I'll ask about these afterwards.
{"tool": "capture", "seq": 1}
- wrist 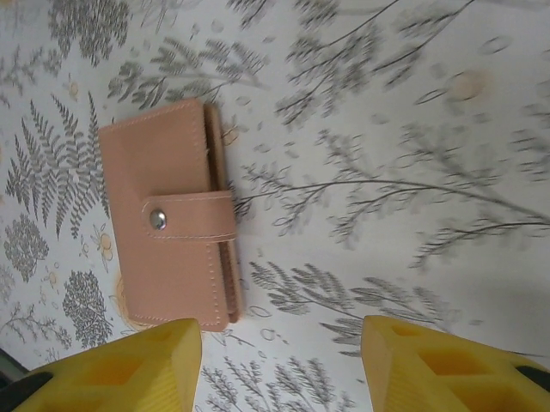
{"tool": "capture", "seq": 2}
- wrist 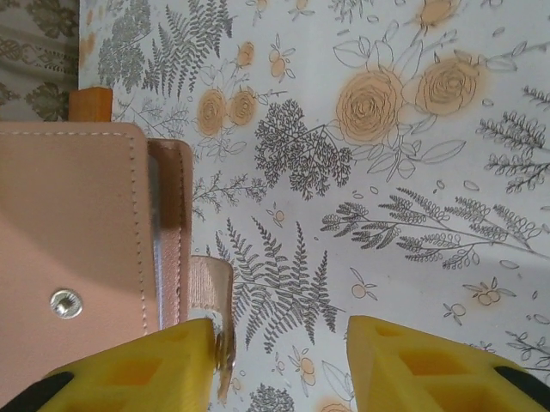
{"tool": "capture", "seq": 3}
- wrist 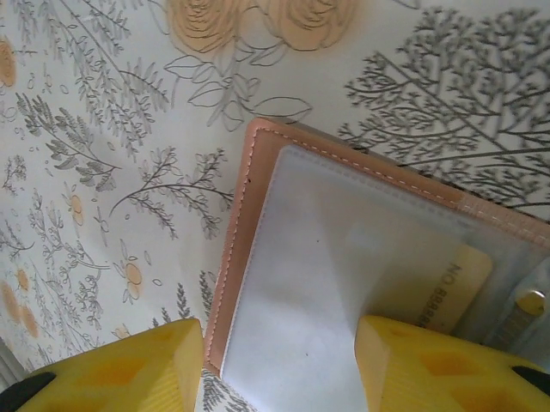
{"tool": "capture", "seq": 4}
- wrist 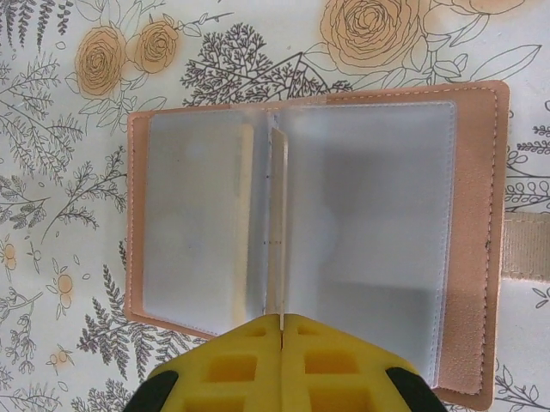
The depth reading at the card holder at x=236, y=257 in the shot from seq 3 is 0.118 metres.
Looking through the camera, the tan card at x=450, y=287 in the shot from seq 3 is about 0.079 metres away.
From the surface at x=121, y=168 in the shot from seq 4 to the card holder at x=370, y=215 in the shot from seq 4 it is 0.133 metres.
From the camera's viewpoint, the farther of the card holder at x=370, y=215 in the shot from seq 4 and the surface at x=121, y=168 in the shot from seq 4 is the surface at x=121, y=168 in the shot from seq 4.
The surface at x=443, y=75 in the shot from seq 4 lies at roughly 0.116 metres from the camera.
